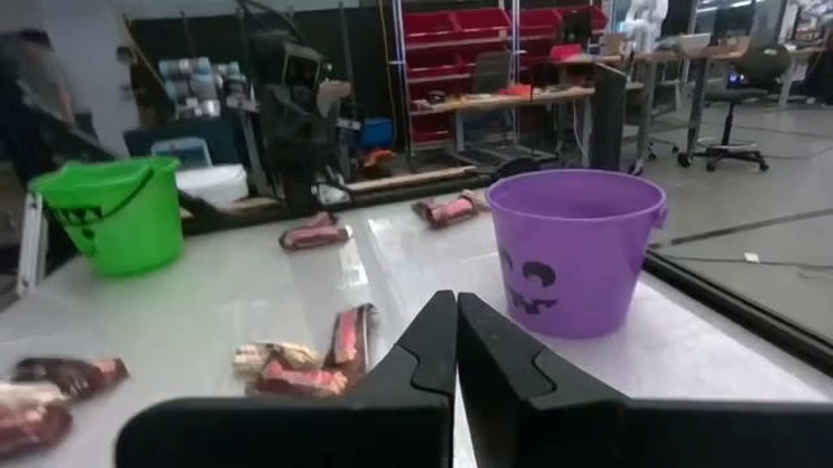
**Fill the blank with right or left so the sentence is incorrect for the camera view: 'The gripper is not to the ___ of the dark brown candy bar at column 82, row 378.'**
right

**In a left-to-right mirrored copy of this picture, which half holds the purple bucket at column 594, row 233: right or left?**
left

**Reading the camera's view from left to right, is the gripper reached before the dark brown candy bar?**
no

